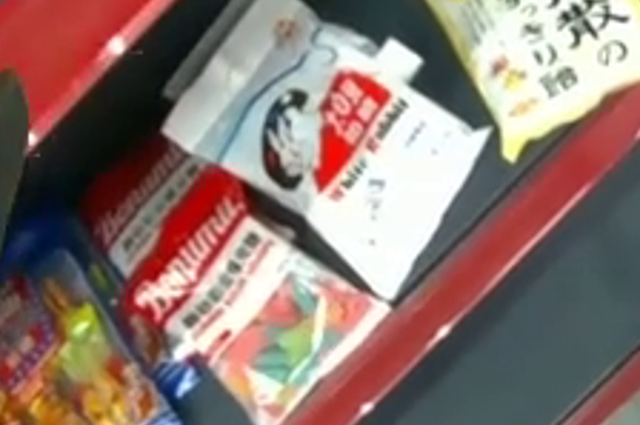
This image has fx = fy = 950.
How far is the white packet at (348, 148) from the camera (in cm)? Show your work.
Actual size ~ 21.0 cm
Edge pixels: (215, 51), (440, 216)
Size in pixels = sqrt((440 - 215)**2 + (216 - 51)**2) = 279 px
Depth = focal length * actual size / size in pixels = 950 * 21.0 / 279 = 71.5 cm
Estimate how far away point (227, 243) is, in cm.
67.2
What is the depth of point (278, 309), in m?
0.664
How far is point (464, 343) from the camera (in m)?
1.019
